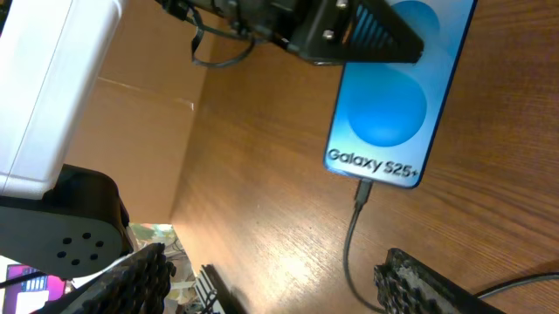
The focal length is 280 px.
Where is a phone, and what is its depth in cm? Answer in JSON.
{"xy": [393, 94], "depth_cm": 20.5}
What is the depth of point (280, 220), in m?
0.461
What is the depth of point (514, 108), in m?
0.236
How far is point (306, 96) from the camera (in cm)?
46.3
